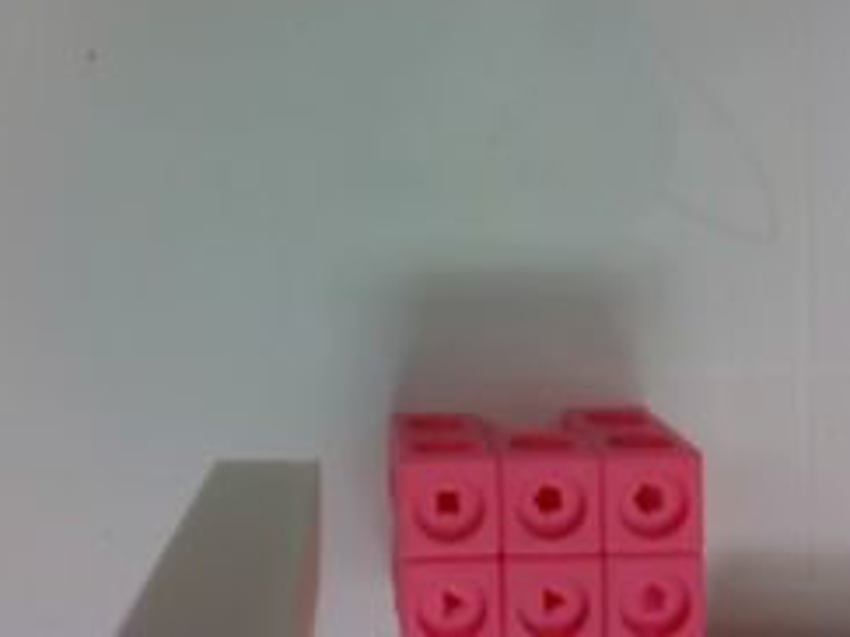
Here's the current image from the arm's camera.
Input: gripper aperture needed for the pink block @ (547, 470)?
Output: 1.9 centimetres
